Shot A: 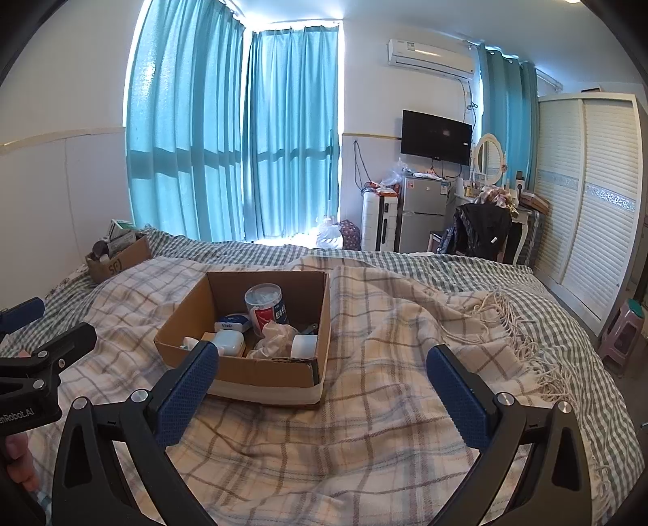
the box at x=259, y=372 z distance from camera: 258 mm.
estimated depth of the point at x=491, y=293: 420 mm.
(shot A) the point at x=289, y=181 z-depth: 2421 mm.
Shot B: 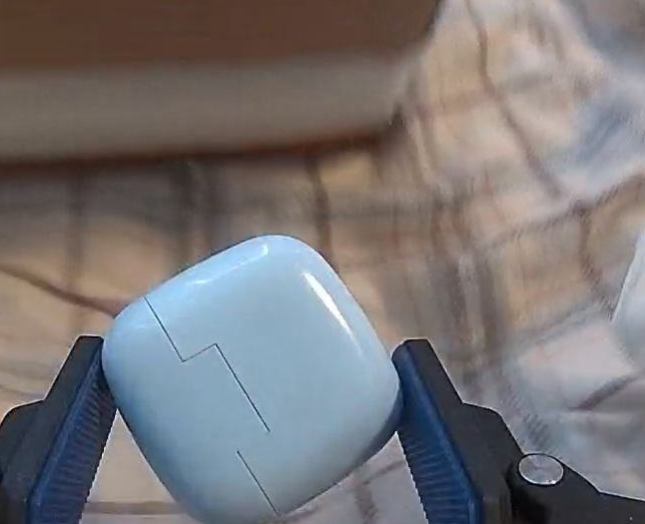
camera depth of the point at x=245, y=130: 233 mm.
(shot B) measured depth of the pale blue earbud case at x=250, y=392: 104 mm.
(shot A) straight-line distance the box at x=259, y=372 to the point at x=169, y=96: 1525 mm.
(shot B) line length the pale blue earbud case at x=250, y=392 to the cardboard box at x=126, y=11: 124 mm.
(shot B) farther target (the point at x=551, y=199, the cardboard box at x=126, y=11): The point at x=551, y=199.
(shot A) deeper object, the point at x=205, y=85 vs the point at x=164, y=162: The point at x=205, y=85.
